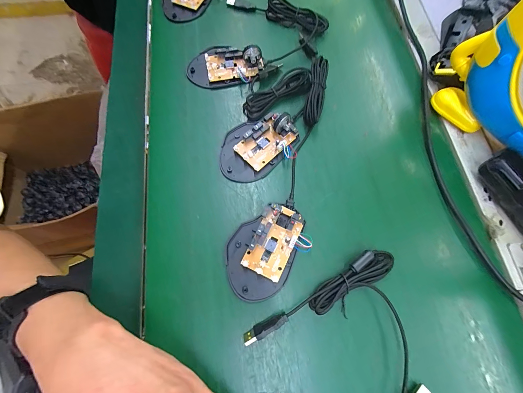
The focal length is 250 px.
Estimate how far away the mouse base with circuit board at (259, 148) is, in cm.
30.9
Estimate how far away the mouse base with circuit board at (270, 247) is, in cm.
27.5
